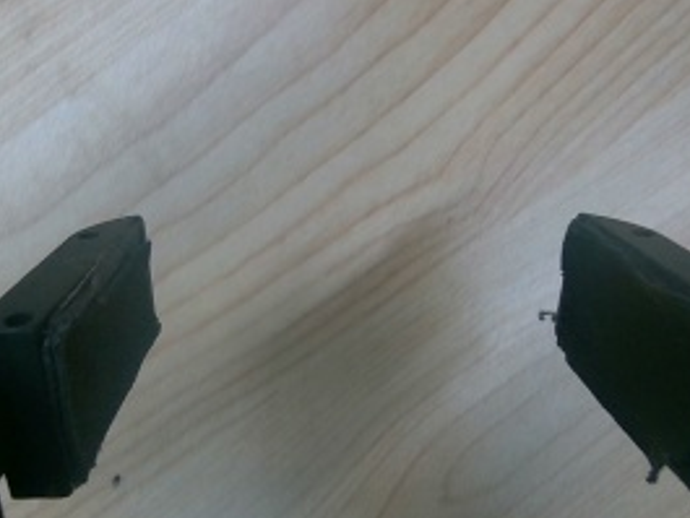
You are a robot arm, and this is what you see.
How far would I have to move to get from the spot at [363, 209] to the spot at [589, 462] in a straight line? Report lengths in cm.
8.2
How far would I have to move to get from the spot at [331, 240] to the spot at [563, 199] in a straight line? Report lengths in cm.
5.7
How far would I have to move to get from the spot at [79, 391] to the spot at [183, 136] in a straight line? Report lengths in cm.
7.7
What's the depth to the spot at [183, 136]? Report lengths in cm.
13.3
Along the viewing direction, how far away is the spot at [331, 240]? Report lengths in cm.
13.5
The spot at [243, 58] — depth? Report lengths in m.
0.134
